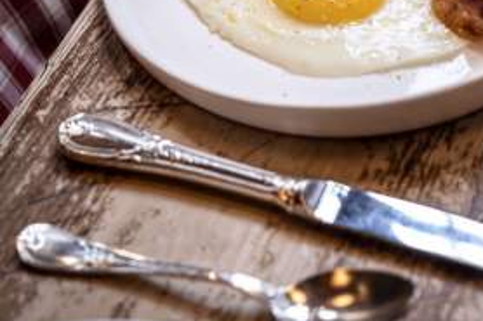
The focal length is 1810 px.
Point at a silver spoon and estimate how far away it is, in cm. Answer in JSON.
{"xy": [287, 306], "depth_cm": 63.8}
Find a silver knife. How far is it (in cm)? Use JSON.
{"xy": [341, 207], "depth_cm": 66.8}
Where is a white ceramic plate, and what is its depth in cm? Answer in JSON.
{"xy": [372, 92], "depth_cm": 70.0}
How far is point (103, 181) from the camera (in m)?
0.696
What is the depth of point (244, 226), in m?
0.676
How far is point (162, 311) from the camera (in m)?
0.650
